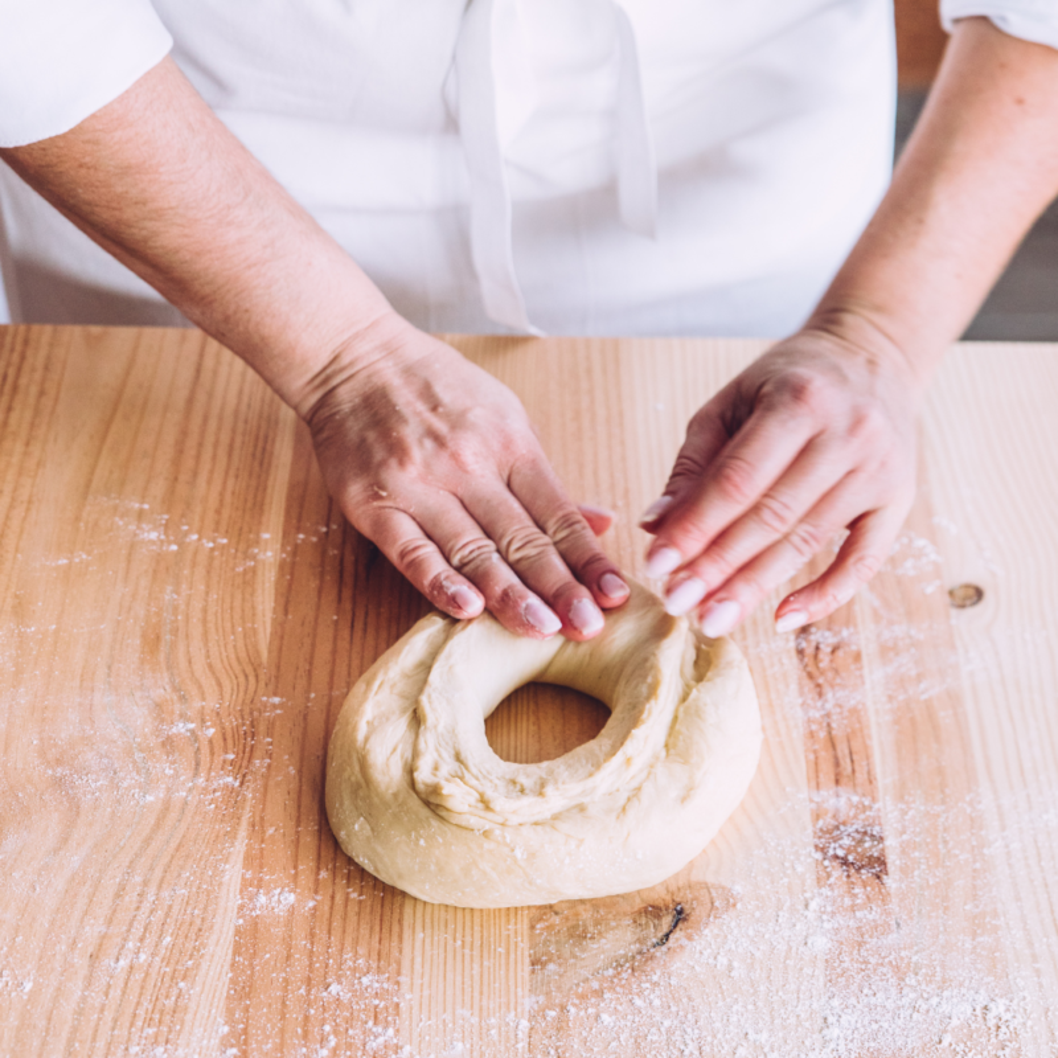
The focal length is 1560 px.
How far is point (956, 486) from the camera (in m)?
0.828
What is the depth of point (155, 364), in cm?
85.0
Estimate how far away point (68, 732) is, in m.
0.716
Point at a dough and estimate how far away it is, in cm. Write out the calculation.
Pixel: (545, 807)
Opposite edges: (327, 795), (759, 724)
Size in pixels = √((759 − 327)² + (795 − 724)²) = 438 px
Real size ≈ 19.0 cm
Depth = focal length × real size / size in pixels = 1560 × 19.0 / 438 = 67.7 cm
